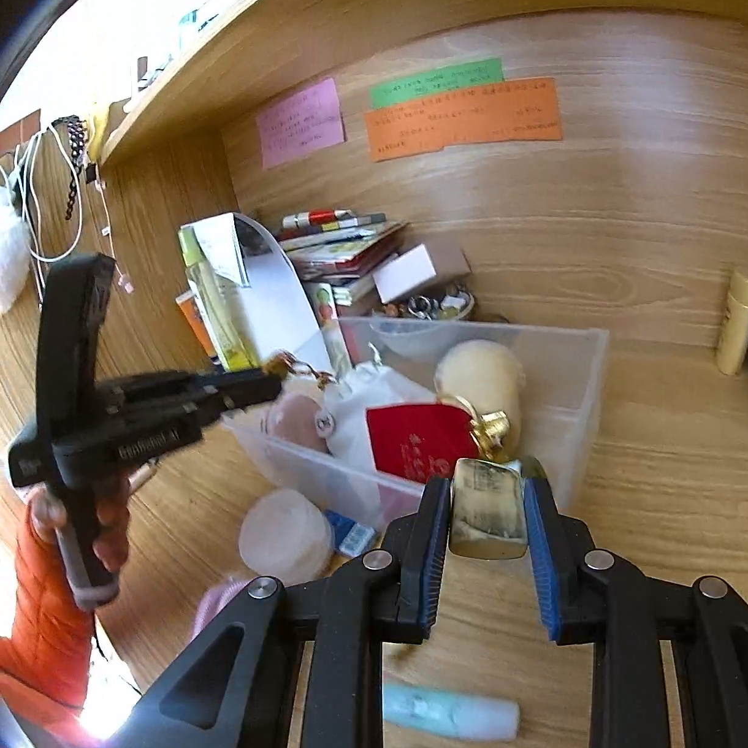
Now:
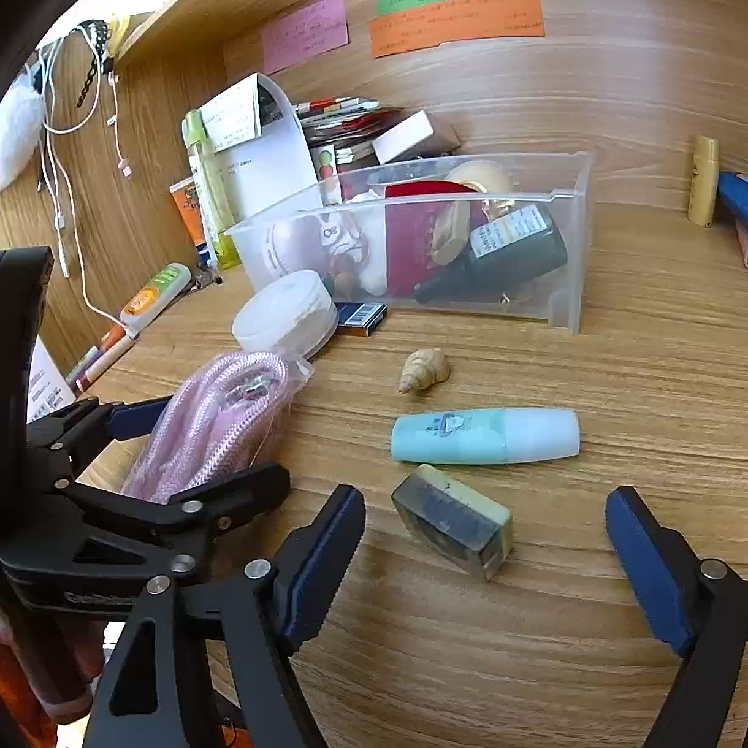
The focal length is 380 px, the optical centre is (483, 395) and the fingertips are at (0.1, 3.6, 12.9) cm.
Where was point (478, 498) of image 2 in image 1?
out of view
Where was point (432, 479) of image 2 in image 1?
out of view
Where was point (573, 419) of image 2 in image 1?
[515, 712]
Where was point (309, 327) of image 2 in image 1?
[304, 564]
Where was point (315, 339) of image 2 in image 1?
[312, 570]
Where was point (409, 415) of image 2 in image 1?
[391, 682]
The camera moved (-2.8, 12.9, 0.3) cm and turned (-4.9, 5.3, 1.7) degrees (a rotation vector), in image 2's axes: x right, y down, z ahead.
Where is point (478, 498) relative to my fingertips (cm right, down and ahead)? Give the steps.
Match in image 1: out of view, so can't triangulate
Depth ~ 10.5 cm
Right of the camera = (x - centre x) * depth / focal length = (478 - 483) * 10.5 / 380 = -0.1 cm
Down from the camera = (y - centre y) * depth / focal length = (498 - 395) * 10.5 / 380 = 2.8 cm
Offset = (right, down, depth) - fingertips = (-0.1, 2.8, 10.5) - (0.1, 3.6, 12.9) = (-0.2, -0.8, -2.4) cm
Between the fingers? maybe
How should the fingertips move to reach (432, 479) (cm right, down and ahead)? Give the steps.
Match in image 1: out of view, so can't triangulate
Depth ~ 11.1 cm
Right of the camera = (x - centre x) * depth / focal length = (432 - 483) * 11.1 / 380 = -1.5 cm
Down from the camera = (y - centre y) * depth / focal length = (479 - 395) * 11.1 / 380 = 2.5 cm
Offset = (right, down, depth) - fingertips = (-1.5, 2.5, 11.1) - (0.1, 3.6, 12.9) = (-1.6, -1.1, -1.8) cm
Between the fingers? maybe
